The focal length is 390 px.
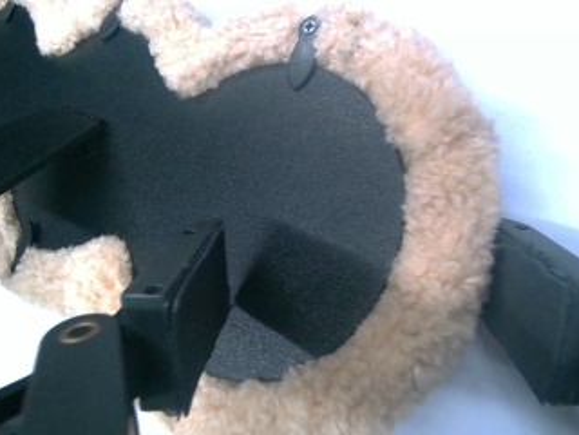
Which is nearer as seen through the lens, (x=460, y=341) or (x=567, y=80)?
(x=460, y=341)

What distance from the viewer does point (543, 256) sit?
2.65 inches

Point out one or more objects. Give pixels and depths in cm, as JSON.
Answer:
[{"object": "fleece", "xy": [438, 182], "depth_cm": 8.1}, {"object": "black strap", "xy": [2, 167], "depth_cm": 11.8}]

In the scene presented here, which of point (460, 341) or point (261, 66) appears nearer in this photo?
point (460, 341)

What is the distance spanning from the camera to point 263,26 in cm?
10.4

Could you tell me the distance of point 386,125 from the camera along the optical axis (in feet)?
0.288

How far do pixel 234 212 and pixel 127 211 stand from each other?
0.151ft

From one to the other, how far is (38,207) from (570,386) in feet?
0.579

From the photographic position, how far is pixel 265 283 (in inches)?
3.88

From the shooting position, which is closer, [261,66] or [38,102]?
[261,66]

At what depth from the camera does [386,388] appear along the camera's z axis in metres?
0.081

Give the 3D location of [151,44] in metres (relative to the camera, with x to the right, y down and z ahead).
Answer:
(-0.047, -0.060, 0.138)

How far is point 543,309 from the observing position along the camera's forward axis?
6.6cm

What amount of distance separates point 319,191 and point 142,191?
2.52 inches

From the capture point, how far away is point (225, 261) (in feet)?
0.314

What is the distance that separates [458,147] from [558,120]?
1.89 inches

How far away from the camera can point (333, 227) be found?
9.2cm

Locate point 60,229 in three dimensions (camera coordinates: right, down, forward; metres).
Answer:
(-0.083, 0.004, 0.149)
